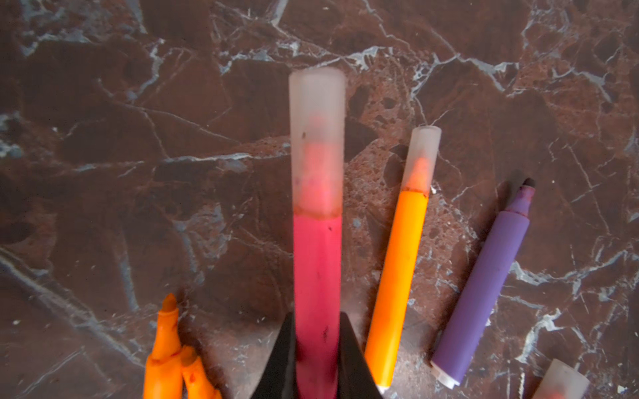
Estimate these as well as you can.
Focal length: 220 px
**Can you tell how far the marble table at (103,173) is from the camera? Round it.**
0.11 m.

**Please tell me the depth of the capped orange pen at (401,276) as seen from the camera. Round it.**
0.12 m.

**From the camera, how far is the bare-tipped purple pen at (484,293)? Round it.**
0.12 m.

**What's the camera depth reading for the spot at (107,166)? Round it.**
0.11 m.

